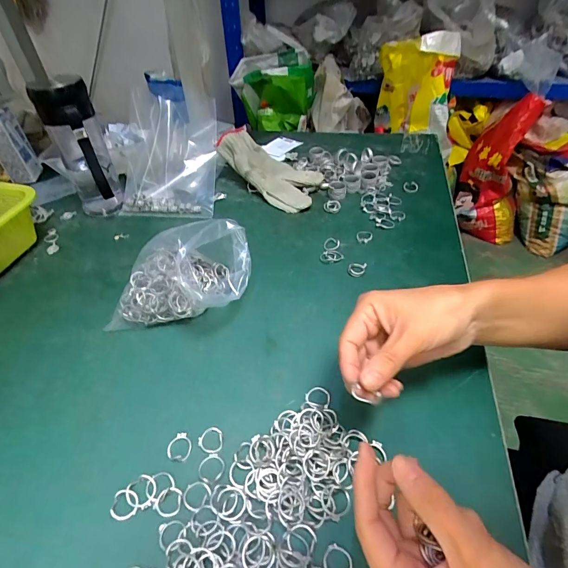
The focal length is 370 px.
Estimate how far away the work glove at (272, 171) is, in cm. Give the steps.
Opposite edges: (216, 142), (312, 200)
True size ≈ 17.8 cm
Size in the image = √((312 - 216)² + (200 - 142)²) = 112 px
Distance from the camera = focal length × true size / size in the image = 370 × 17.8 / 112 = 58.8 cm
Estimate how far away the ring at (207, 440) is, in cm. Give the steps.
Opposite edges: (211, 427), (211, 454)
True size ≈ 2.3 cm
Size in the image = 454 - 427 = 27 px
Distance from the camera = focal length × true size / size in the image = 370 × 2.3 / 27 = 31.5 cm
